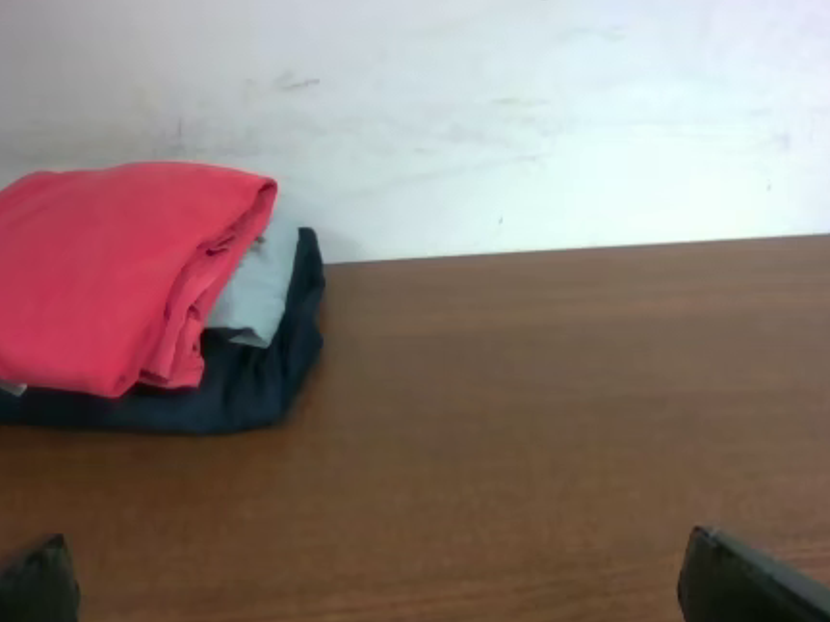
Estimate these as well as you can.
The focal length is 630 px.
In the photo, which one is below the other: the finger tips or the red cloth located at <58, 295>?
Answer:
In the photo, the finger tips are below the red cloth located at <58, 295>.
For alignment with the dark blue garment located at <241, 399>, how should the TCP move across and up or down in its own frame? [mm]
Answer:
It's 87 mm left and 130 mm down in the gripper's frame.
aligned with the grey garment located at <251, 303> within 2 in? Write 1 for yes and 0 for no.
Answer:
0
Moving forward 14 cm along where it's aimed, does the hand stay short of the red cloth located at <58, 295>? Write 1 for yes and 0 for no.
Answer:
1
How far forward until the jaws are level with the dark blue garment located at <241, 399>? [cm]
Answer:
It's 26.1 cm.
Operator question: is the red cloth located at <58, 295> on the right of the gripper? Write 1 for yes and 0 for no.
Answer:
0
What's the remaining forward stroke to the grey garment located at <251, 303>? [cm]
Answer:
I'd say 30.0 cm.
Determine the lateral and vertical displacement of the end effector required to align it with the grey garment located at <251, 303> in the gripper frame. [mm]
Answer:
The in-plane displacement from the gripper axis to the grey garment located at <251, 303> amounts to 84 mm left and 82 mm down.
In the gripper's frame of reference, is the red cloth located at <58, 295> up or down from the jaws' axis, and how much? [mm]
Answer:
The up/down offset of the red cloth located at <58, 295> from the tool axis, in the tool frame, is 69 mm down.
